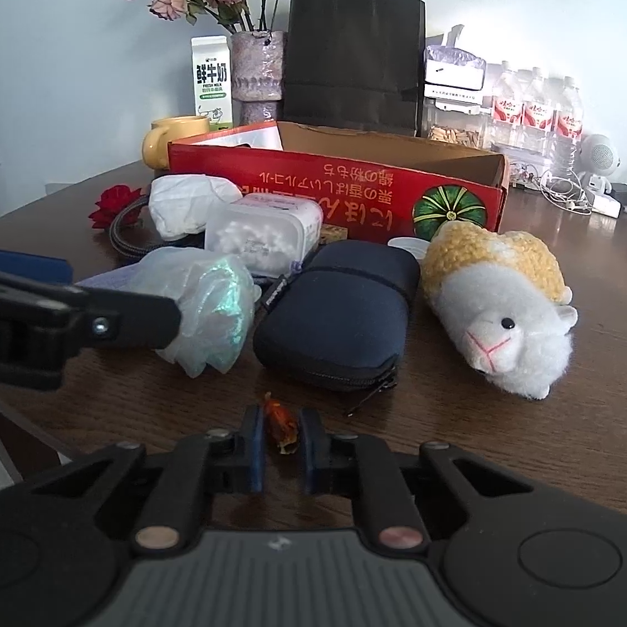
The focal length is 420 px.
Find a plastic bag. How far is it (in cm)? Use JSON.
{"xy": [213, 292], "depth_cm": 17.7}
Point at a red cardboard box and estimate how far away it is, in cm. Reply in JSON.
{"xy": [380, 186], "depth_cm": 31.4}
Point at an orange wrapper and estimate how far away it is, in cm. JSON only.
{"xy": [281, 425], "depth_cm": 15.6}
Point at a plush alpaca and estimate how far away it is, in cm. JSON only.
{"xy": [498, 292], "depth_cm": 18.5}
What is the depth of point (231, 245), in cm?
26.2
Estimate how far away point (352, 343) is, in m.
0.186
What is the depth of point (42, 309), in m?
0.081
